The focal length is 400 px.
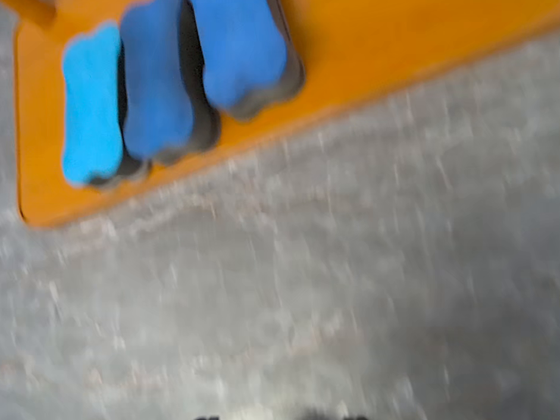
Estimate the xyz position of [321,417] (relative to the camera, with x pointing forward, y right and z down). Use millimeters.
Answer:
(152, 16, 74)

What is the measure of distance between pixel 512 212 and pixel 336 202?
62mm

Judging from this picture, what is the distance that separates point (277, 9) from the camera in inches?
6.57

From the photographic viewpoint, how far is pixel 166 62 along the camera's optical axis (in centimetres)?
16.9

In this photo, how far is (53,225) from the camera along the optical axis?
22.2 centimetres

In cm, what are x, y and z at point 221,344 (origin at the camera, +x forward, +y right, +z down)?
(17.3, -2.6, 5.5)

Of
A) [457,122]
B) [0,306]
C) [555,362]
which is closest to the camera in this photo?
[555,362]

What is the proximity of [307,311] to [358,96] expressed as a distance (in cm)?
8.2

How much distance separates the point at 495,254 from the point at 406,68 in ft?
0.237

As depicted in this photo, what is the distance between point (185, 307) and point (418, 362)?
10.1cm

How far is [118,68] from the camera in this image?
18.4cm

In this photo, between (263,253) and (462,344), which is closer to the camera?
(462,344)

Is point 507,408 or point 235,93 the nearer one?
point 507,408

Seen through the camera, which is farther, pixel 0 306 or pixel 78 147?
pixel 0 306

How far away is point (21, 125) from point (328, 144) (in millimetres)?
189

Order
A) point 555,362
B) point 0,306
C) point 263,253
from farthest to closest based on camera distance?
point 0,306, point 263,253, point 555,362

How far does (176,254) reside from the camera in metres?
0.190

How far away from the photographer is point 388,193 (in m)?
0.156

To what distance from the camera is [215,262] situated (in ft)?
0.593

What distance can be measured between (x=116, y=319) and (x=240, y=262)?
0.074 meters

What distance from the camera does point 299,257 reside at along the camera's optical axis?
16.6 centimetres

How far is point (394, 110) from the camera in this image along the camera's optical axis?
0.161 metres

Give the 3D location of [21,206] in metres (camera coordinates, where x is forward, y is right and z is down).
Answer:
(0.225, -0.146, -0.002)
